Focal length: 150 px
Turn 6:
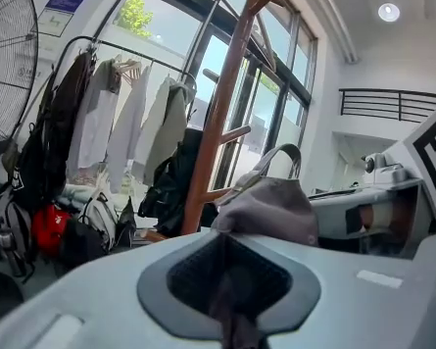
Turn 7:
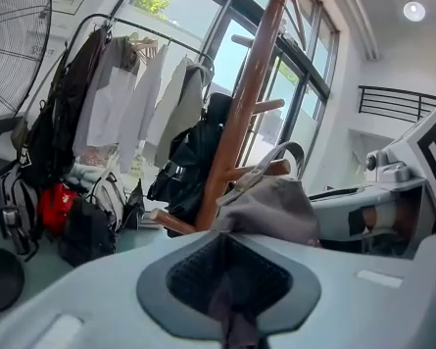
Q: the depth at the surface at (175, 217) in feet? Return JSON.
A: {"answer_ft": 0.7}
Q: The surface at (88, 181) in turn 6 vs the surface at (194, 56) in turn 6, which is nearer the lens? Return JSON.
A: {"answer": "surface at (194, 56) in turn 6"}
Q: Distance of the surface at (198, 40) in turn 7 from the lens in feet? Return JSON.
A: {"answer_ft": 3.6}
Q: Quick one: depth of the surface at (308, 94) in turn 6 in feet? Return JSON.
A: {"answer_ft": 8.0}
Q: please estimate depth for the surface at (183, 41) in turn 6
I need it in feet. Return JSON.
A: {"answer_ft": 3.9}
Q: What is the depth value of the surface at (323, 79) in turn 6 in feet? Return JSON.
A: {"answer_ft": 7.5}
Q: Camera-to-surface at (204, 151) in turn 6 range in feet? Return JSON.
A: {"answer_ft": 0.8}
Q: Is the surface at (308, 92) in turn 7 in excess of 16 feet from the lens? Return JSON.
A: {"answer": false}
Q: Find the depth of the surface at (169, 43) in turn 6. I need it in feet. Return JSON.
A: {"answer_ft": 3.7}
